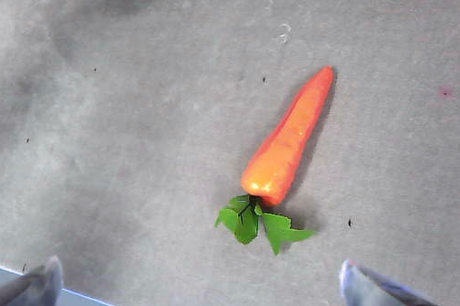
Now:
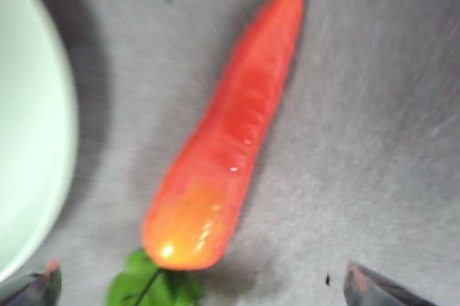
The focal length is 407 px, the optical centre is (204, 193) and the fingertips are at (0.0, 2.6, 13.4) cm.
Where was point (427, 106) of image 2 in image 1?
[404, 122]
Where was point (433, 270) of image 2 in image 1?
[415, 214]
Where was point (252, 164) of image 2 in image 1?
[303, 146]
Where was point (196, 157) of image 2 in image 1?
[271, 142]
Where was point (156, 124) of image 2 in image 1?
[253, 138]
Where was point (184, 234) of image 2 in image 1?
[263, 175]
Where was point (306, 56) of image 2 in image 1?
[336, 101]
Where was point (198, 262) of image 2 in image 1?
[270, 190]
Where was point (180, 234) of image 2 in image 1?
[261, 175]
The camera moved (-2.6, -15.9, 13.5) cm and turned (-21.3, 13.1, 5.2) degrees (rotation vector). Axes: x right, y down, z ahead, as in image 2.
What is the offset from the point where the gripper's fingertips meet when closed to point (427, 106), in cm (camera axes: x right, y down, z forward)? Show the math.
Match in image 1: (404, 122)
Lens distortion: small
With the camera's turn undone = (404, 122) rotated by (21.3, -13.1, -5.2) degrees = (304, -55)
Parallax in y = -55 - 106 = -161 px
Pixels from centre = -55 - 193 = -248 px
Depth = (focal length * move down - pixels from centre * move ahead) / parallax = (407 * (-15.9) - (-248) * 13.5) / (-161) = (-6471.3 - (-3348)) / (-161) = -3123.3 / (-161) = 19.4 cm
Right of the camera = (x - centre x) * depth / focal length = (427 - 204) * 19.4 / 407 = 10.6 cm
Down from the camera = (y - centre y) * depth / focal length = (106 - 193) * 19.4 / 407 = -4.1 cm
Offset = (right, down, depth) - fingertips = (10.6, -4.1, 19.4) - (0.0, 2.6, 13.4) = (10.6, -6.7, 6.0) cm
Would closing now pinch that exact spot? no
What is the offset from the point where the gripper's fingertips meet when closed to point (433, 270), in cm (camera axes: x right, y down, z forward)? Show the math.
Match in image 1: (415, 214)
Lens distortion: small
With the camera's turn undone = (415, 214) rotated by (21.3, -13.1, -5.2) degrees = (310, 48)
Parallax in y = 48 - 270 = -222 px
Pixels from centre = 48 - 193 = -145 px
Depth = (focal length * move down - pixels from centre * move ahead) / parallax = (407 * (-15.9) - (-145) * 13.5) / (-222) = (-6471.3 - (-1957.5)) / (-222) = -4513.8 / (-222) = 20.3 cm
Right of the camera = (x - centre x) * depth / focal length = (433 - 204) * 20.3 / 407 = 11.4 cm
Down from the camera = (y - centre y) * depth / focal length = (270 - 193) * 20.3 / 407 = 3.8 cm
Offset = (right, down, depth) - fingertips = (11.4, 3.8, 20.3) - (0.0, 2.6, 13.4) = (11.4, 1.2, 6.9) cm
Would closing now pinch that exact spot? no
